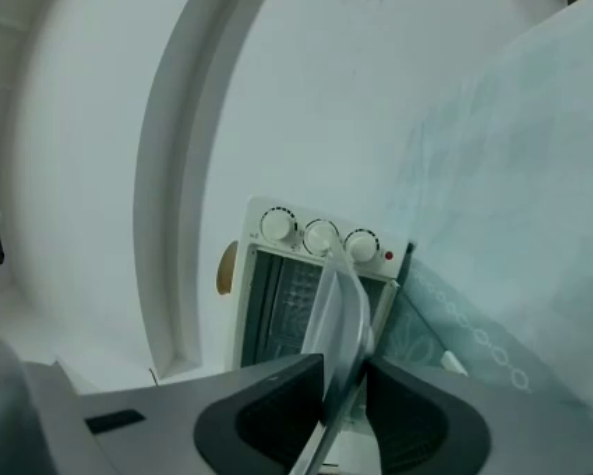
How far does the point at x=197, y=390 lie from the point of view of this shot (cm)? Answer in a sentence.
The point at x=197, y=390 lies at roughly 6.2 centimeters from the camera.

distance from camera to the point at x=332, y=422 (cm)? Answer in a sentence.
The point at x=332, y=422 has a depth from the camera of 8.7 centimeters.

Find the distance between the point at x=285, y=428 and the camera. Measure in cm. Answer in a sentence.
The picture puts the point at x=285, y=428 at a depth of 7.0 centimeters.

